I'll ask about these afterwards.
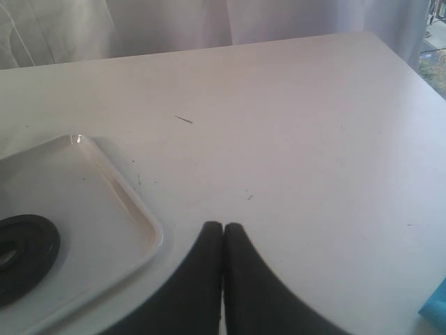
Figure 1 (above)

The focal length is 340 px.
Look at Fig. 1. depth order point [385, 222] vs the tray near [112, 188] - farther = tray near [112, 188]
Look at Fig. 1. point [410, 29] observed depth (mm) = 652
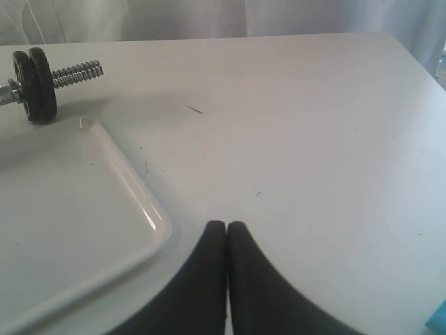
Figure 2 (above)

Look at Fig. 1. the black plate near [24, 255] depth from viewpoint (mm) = 297
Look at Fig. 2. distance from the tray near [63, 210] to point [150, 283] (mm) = 127
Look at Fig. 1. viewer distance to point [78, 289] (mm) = 282
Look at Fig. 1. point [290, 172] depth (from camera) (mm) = 353
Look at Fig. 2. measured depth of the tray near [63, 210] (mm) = 330
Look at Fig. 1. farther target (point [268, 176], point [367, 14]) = point [367, 14]
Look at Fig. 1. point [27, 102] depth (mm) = 586
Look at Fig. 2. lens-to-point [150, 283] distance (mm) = 263
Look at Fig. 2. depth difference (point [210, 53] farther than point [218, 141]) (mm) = 202
